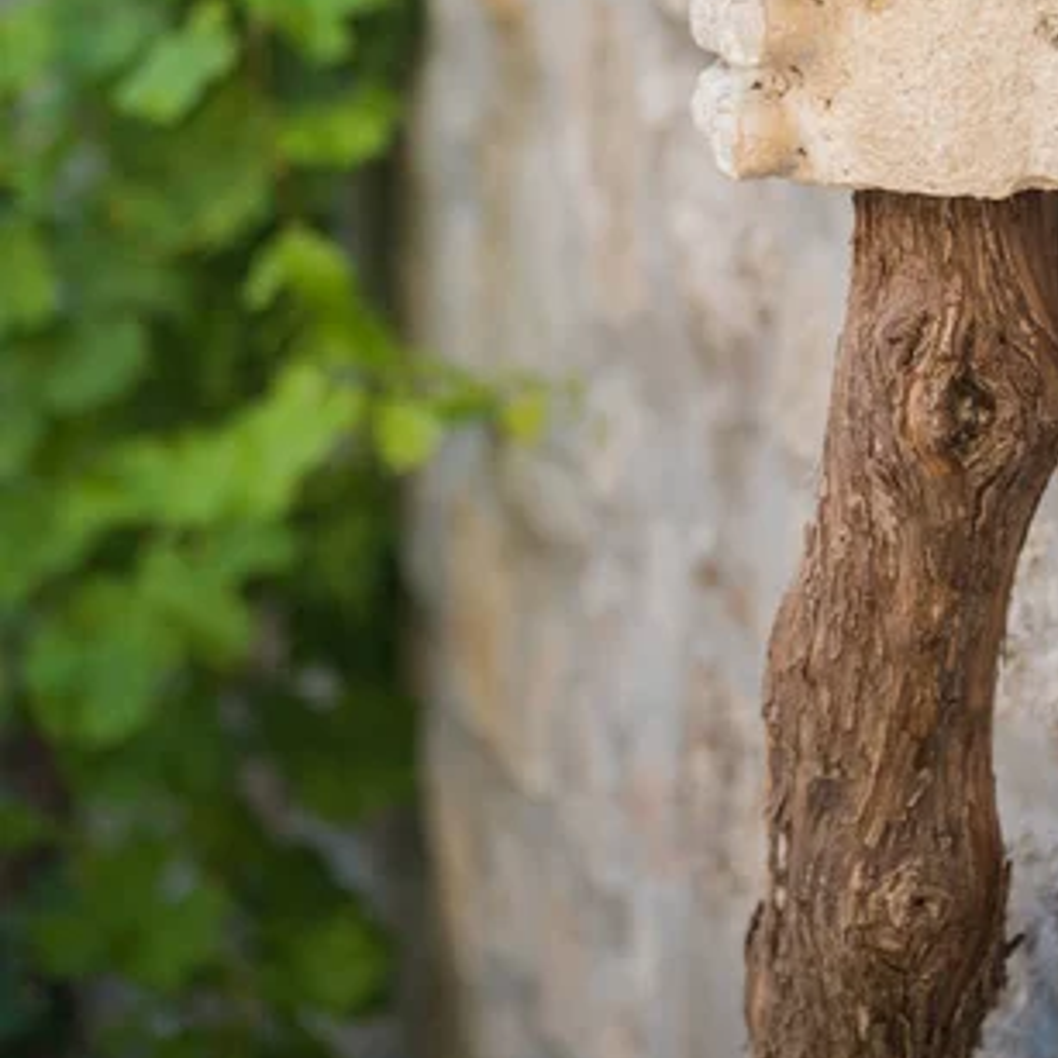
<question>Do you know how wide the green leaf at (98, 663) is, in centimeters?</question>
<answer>9.6 centimeters</answer>
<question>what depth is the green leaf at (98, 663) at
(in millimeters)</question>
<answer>2119 millimeters</answer>
